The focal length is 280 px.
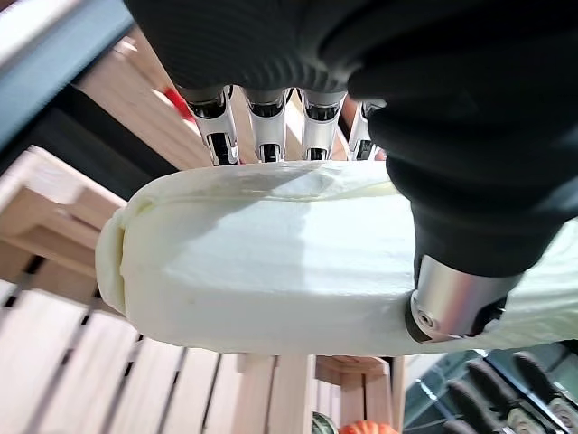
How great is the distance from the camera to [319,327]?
0.376 ft

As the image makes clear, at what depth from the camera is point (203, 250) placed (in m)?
0.112

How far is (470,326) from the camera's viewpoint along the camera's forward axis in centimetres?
8.2

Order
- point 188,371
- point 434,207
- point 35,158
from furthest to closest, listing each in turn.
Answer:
point 188,371 > point 35,158 > point 434,207

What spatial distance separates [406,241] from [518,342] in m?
0.069

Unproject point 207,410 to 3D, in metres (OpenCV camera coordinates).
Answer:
(-0.145, 0.291, 0.470)

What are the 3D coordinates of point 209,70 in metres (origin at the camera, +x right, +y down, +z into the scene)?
(-0.024, -0.045, 0.079)

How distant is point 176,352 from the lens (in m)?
0.447

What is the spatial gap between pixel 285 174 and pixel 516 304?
0.110m

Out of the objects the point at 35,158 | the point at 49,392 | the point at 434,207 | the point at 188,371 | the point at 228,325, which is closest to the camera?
the point at 434,207

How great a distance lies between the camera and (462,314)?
8.0 cm

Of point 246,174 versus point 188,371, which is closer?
point 246,174

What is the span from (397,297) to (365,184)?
2.01 inches

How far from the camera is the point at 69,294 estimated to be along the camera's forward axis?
340mm

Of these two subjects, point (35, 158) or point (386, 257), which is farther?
point (35, 158)

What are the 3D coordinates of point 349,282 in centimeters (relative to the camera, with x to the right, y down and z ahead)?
(2.2, 2.0, 11.5)

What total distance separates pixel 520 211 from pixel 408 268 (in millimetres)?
60

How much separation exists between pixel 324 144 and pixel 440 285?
9.6 centimetres

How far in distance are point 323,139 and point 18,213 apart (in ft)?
1.111

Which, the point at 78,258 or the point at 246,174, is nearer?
the point at 246,174

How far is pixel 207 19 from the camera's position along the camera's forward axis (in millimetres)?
62

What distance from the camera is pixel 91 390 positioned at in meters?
0.341

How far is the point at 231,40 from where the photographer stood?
6.7cm
